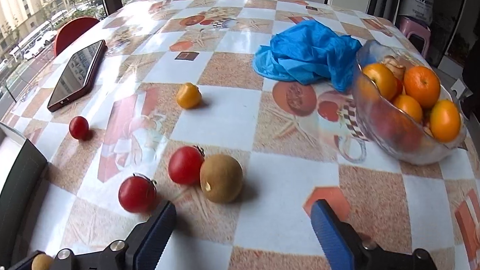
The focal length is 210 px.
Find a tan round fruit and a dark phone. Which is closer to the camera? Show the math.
Tan round fruit: pixel (220, 175), depth ≈ 11.1 cm
Dark phone: pixel (76, 80), depth ≈ 20.1 cm
Comparison: 11.1 < 20.1
Closer: tan round fruit
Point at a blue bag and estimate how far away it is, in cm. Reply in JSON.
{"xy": [306, 53], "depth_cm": 17.7}
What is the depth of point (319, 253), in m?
0.105
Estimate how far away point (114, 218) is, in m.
0.116
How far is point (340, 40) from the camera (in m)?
0.175
